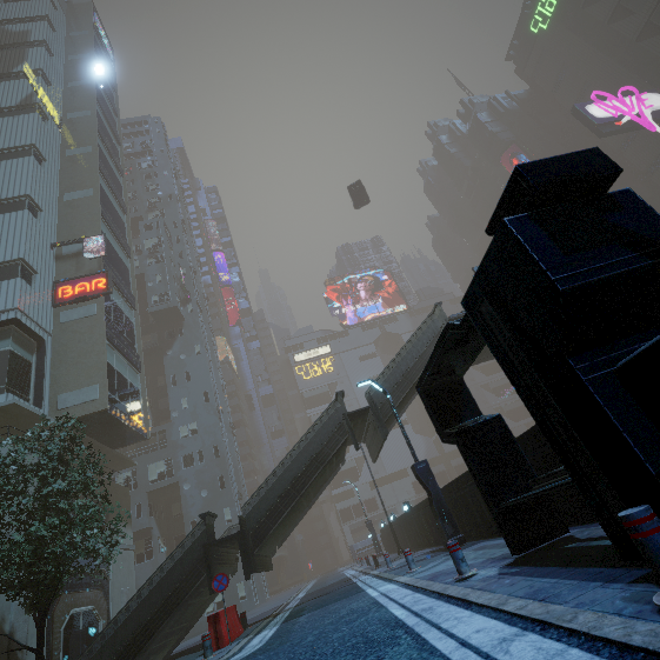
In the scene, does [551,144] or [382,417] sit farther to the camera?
[551,144]

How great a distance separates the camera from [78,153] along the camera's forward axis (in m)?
33.2

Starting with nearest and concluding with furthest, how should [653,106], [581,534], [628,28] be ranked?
[581,534] → [653,106] → [628,28]

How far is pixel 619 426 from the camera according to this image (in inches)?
132

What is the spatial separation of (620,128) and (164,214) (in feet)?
205

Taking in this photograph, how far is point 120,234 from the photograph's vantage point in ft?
110

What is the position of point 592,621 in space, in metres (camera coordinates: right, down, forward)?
(1.98, 2.21, 2.76)

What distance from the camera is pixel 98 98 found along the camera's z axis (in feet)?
131

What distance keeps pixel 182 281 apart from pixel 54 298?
23485 millimetres

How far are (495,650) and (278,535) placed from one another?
607 inches

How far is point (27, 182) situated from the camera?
87.1 feet

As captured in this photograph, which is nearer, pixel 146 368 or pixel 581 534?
pixel 581 534

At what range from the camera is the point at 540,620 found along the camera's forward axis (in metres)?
3.23

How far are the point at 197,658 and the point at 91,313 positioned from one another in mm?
20472

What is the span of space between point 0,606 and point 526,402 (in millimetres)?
20232

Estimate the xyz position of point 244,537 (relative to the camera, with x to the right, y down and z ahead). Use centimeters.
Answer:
(-315, 765, 1383)

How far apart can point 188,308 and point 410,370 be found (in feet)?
115

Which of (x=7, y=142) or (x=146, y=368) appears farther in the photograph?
(x=146, y=368)

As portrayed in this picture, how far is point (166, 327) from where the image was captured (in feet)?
146

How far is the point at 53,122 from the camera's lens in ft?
111

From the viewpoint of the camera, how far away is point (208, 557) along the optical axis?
13.5m

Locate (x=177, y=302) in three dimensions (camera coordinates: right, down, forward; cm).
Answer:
(-1724, -298, 4301)

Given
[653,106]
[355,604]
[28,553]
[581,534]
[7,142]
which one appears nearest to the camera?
[581,534]
